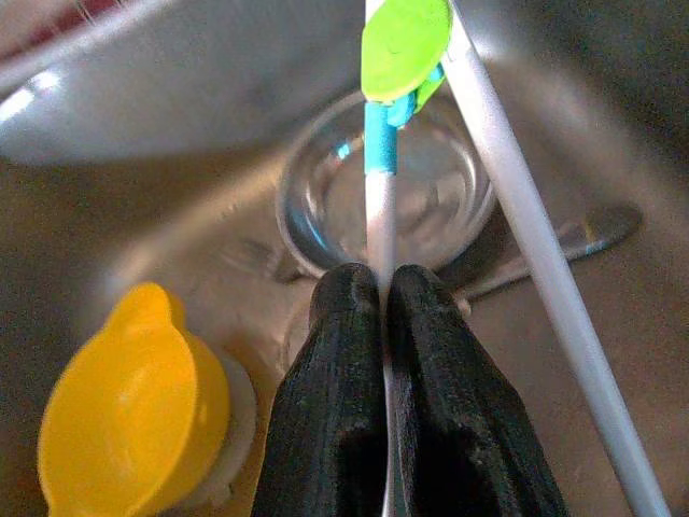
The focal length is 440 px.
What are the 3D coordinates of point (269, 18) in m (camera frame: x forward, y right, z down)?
(0.226, -0.040, -0.124)

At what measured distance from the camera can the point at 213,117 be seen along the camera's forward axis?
265 millimetres

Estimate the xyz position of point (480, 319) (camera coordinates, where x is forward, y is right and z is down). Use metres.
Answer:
(0.232, 0.071, 0.033)

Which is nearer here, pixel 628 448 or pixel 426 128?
pixel 628 448

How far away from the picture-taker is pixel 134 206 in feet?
0.961

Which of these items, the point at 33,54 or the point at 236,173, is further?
the point at 236,173

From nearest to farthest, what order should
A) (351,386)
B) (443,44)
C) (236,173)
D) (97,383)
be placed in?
(351,386)
(443,44)
(97,383)
(236,173)

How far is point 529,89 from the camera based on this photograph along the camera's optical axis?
0.261 meters

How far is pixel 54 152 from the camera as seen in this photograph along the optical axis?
251 mm

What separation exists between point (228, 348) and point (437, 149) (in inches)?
7.28

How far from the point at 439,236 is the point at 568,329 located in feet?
0.605

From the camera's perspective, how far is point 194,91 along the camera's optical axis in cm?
24.6

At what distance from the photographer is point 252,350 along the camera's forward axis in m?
0.280

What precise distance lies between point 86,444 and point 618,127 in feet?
1.082

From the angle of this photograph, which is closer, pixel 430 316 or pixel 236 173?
pixel 430 316

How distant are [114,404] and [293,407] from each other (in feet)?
0.763

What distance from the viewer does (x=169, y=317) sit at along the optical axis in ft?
0.841

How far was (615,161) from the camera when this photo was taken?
22.8 cm

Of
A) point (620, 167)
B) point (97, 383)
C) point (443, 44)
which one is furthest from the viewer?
point (97, 383)

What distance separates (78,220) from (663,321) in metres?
0.333

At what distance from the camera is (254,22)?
224mm

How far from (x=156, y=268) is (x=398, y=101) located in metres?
0.261

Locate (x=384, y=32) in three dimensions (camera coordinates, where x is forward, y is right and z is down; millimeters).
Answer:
(109, 9, -56)
